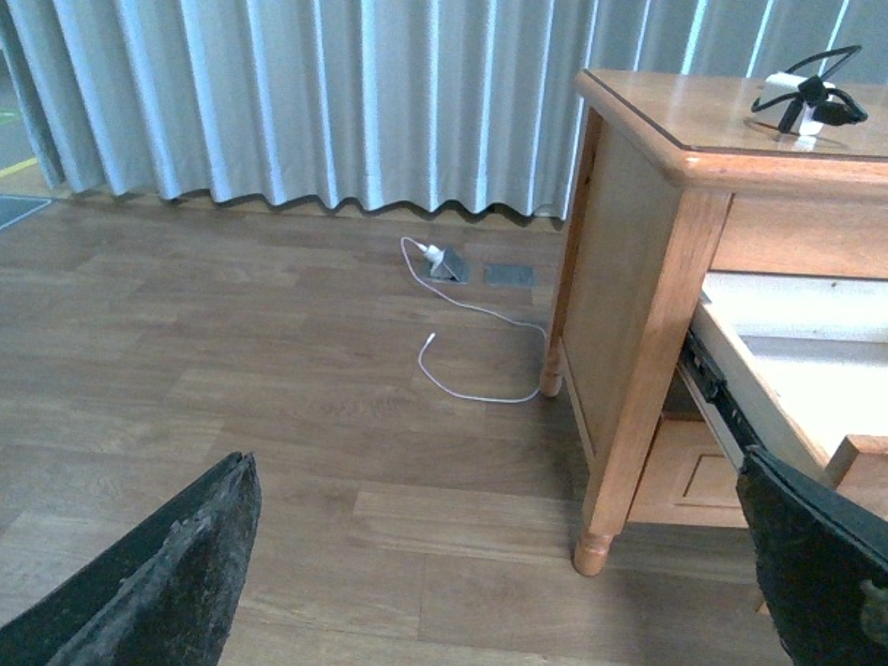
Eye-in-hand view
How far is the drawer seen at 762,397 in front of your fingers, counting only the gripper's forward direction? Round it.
About 25 cm.
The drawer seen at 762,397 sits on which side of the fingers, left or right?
Right.
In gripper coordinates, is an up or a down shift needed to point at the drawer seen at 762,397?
Down.
